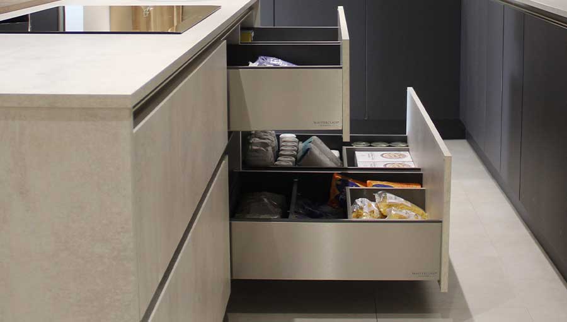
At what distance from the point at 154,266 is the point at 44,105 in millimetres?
314

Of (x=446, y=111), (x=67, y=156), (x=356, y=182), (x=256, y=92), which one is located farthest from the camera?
(x=446, y=111)

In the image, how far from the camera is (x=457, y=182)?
11.9 ft

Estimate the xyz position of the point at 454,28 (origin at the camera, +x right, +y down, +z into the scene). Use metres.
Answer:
(1.05, -0.81, 4.57)

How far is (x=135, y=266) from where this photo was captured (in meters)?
0.97

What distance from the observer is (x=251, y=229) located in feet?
7.01

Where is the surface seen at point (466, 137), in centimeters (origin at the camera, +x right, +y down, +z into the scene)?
(110, -14, 450)

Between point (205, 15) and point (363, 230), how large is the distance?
74cm

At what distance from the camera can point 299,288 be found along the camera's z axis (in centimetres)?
247

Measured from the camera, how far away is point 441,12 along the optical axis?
4.56 metres

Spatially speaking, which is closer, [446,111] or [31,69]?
[31,69]

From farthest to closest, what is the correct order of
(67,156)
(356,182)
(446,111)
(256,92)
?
(446,111) → (356,182) → (256,92) → (67,156)

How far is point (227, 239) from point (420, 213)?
0.62m

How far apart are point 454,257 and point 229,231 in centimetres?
97

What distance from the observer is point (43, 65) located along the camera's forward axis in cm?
110

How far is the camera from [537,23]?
8.94ft

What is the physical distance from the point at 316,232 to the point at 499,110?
1609mm

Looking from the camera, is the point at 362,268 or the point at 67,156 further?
the point at 362,268

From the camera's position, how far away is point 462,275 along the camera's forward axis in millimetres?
2547

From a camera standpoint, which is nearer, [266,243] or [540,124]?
[266,243]

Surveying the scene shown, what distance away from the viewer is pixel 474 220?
10.1ft

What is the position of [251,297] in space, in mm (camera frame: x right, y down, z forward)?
(-104, 435, 2395)

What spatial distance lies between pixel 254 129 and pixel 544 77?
116 cm
